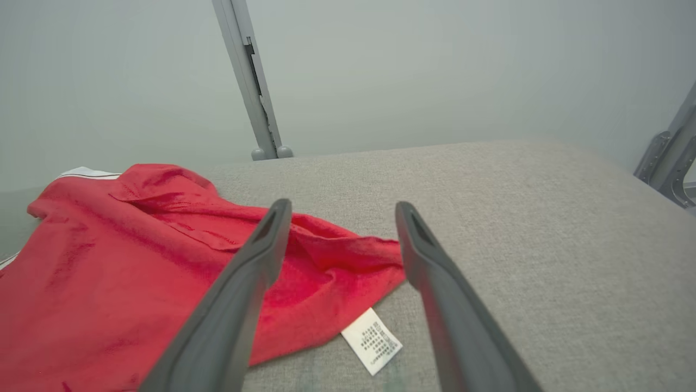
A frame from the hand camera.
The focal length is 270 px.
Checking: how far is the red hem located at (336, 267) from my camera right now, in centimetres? 19.2
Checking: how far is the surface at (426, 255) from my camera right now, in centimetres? 8.3
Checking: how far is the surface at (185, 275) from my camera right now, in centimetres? 21.1
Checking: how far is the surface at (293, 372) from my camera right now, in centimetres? 15.8
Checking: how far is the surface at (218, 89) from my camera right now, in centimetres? 61.5
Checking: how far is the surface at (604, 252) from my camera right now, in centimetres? 20.0
